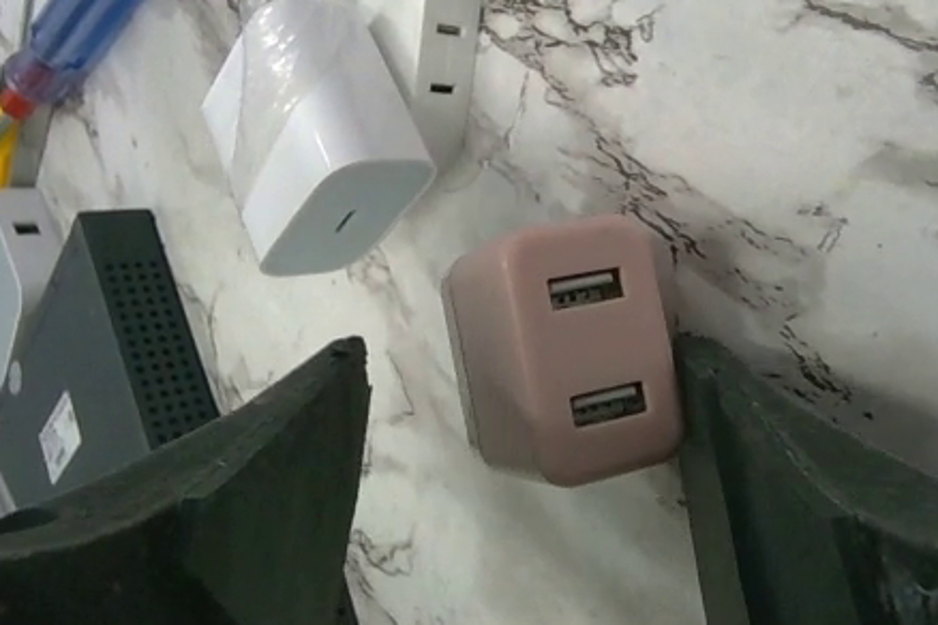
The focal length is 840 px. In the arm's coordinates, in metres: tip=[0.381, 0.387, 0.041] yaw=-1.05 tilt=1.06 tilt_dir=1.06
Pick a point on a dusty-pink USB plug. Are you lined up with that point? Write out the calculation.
Dusty-pink USB plug: at (566, 352)
Going straight down, the gripper lands at: (526, 359)
Gap right in the image ≈ 0.019 m
Gap up in the image ≈ 0.004 m
Image right, in the arm's axes = (cos(yaw), sin(yaw)) = (cos(-1.05), sin(-1.05)) = (0.498, -0.867)
Image up, in the arm's axes = (-sin(yaw), cos(yaw)) = (0.867, 0.498)
Move = gap right × image right + gap up × image up = 0.019 × (0.498, -0.867) + 0.004 × (0.867, 0.498) = (0.013, -0.014) m
New position = tip + move = (0.381, 0.387) + (0.013, -0.014) = (0.394, 0.373) m
Distance to move = √(0.013² + (-0.014)²) = 0.019 m
Lined up (within 0.02 m)? 0.019 < 0.02, so yes
